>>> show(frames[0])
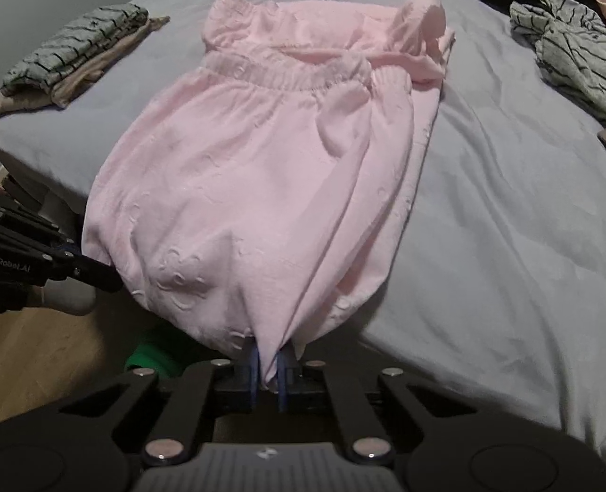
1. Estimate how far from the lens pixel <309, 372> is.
3.8 inches
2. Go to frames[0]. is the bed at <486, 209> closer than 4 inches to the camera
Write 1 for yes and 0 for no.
0
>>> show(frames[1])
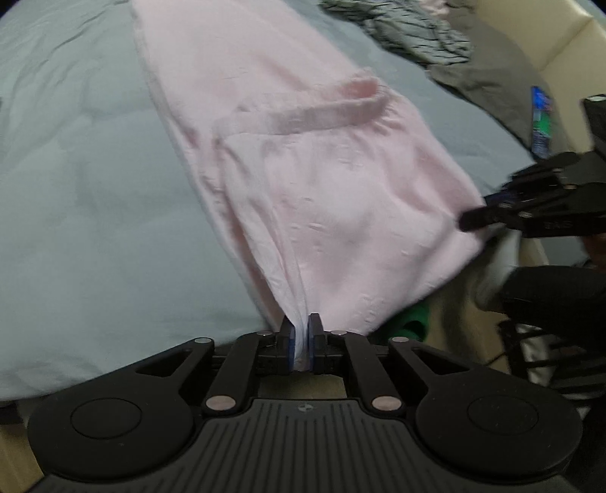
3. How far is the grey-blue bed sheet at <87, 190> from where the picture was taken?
6.5 inches
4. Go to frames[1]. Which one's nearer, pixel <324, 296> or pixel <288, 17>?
Pixel <324, 296>
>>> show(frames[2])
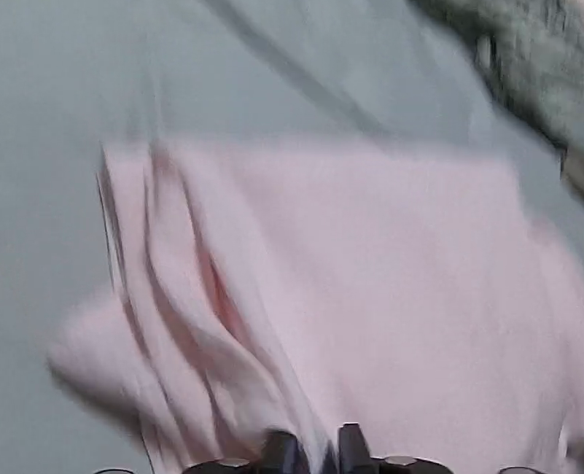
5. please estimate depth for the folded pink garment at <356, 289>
7.1 inches
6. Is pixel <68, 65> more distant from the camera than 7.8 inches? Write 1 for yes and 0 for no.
1
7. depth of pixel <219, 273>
6.8 inches
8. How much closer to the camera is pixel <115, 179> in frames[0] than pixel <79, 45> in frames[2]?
2.2 inches
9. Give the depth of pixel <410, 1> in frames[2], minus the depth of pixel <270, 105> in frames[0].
10.2 inches
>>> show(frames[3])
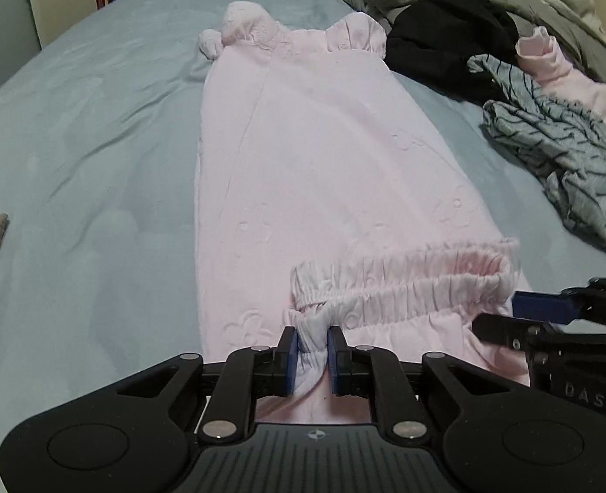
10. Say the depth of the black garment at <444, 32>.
16.0 inches
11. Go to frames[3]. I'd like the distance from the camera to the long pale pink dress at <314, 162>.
9.4 inches
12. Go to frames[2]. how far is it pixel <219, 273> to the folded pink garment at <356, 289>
1.8 inches
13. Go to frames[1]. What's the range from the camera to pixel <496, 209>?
7.4 inches
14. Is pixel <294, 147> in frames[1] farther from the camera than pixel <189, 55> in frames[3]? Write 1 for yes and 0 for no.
0
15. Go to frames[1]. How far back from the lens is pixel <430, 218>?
7.9 inches
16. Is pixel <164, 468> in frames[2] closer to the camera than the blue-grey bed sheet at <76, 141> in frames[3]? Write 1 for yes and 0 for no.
1
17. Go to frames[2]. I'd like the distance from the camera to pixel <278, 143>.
12.5 inches
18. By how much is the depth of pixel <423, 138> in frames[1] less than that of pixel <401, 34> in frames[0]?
1.6 inches
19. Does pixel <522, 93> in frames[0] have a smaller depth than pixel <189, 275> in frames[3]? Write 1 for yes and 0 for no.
0
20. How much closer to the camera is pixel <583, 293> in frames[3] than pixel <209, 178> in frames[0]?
3.0 inches
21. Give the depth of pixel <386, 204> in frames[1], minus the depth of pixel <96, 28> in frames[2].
-4.1 inches
